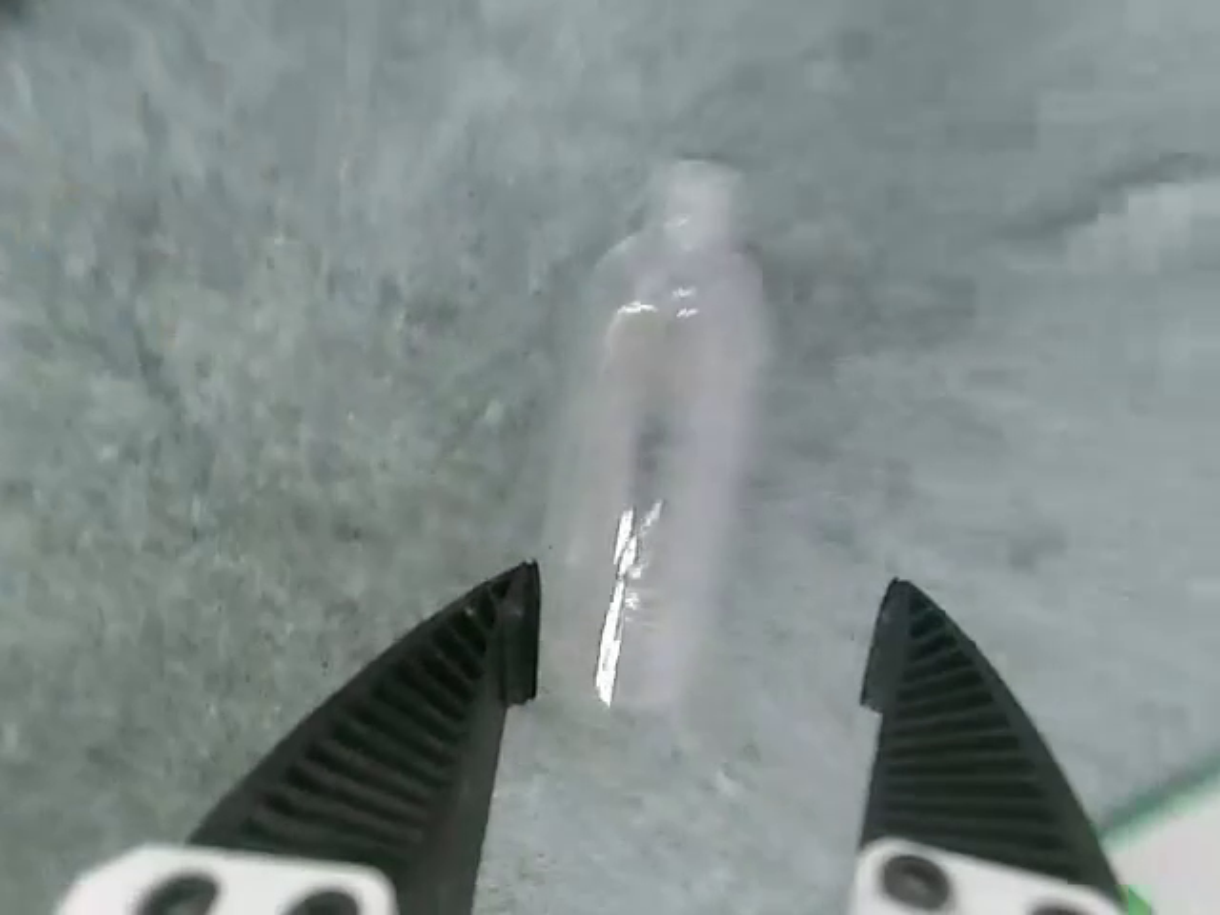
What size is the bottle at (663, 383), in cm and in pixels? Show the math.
Real size: about 13.5 cm
Opposite edges: (607, 703), (703, 163)
Size in the image = sqrt((703 - 607)^2 + (703 - 163)^2) = 548 px
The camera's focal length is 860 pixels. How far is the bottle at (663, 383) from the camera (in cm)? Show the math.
Distance = focal length * real size / size in the image = 860 * 13.5 / 548 = 21.2 cm
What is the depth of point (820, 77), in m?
0.204
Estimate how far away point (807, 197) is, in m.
0.207
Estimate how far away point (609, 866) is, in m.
0.231
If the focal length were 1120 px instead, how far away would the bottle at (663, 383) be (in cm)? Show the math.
Distance = focal length * real size / size in the image = 1120 * 13.5 / 548 = 27.6 cm
